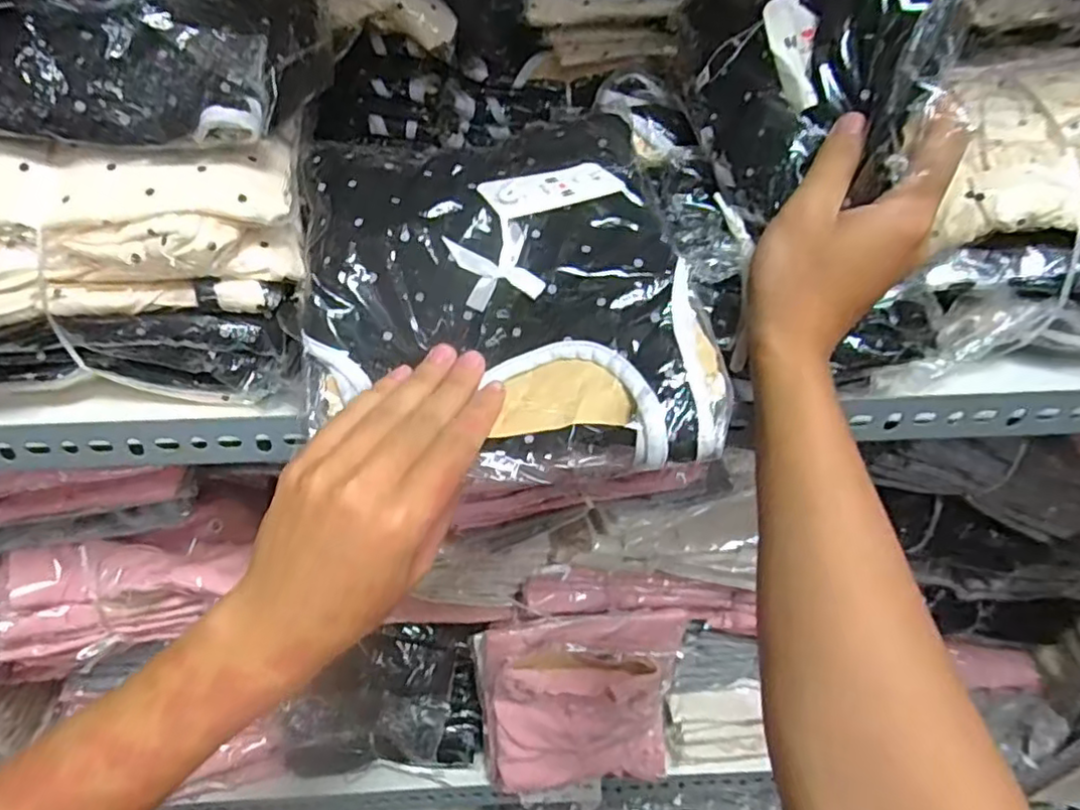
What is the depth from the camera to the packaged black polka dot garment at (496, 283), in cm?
36.9
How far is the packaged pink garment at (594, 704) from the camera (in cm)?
73.9
